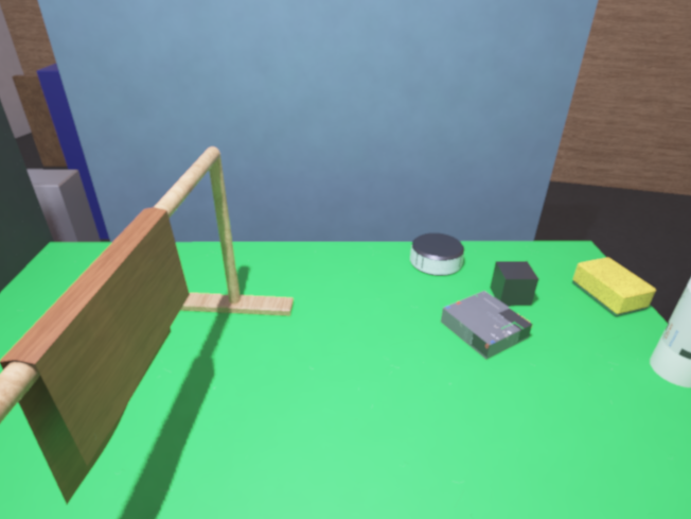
camera depth of the can at (x=437, y=254): 28.8in
the sponge at (x=613, y=287) compared to the spot at (x=54, y=474), nearer: The spot at (x=54, y=474)
the box at (x=485, y=324) depth (from camera): 23.7in
d(the spot at (x=71, y=466), the sponge at (x=613, y=287)): 26.2in
nearer item, the spot at (x=541, y=243) vs the spot at (x=71, y=466): The spot at (x=71, y=466)
farther of the spot at (x=52, y=449) and the spot at (x=479, y=322): The spot at (x=479, y=322)
camera depth of the spot at (x=255, y=308): 25.5in
